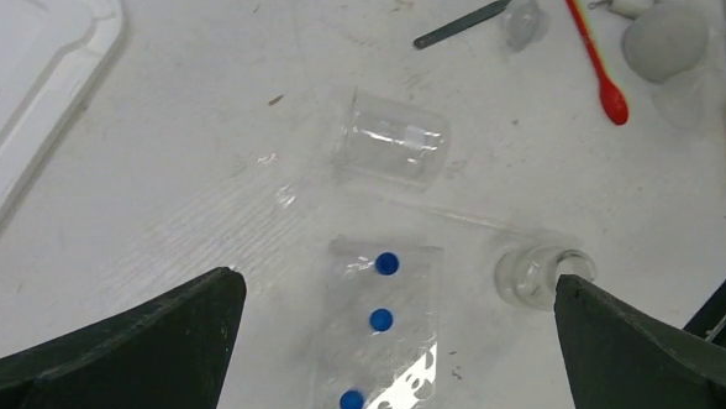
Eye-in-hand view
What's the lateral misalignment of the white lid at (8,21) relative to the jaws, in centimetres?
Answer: 26.1 centimetres to the left.
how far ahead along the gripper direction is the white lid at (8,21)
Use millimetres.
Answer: 233 millimetres.
